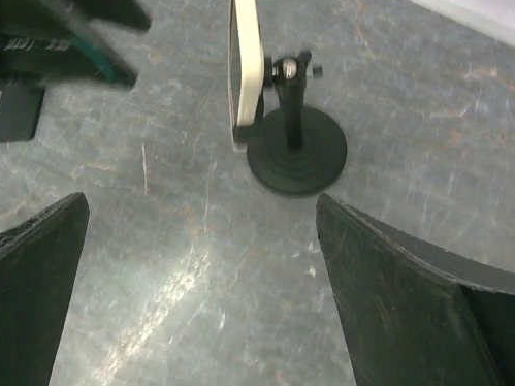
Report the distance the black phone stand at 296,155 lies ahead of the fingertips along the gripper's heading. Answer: Roughly 20.5 centimeters.
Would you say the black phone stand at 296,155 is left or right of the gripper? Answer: Right.
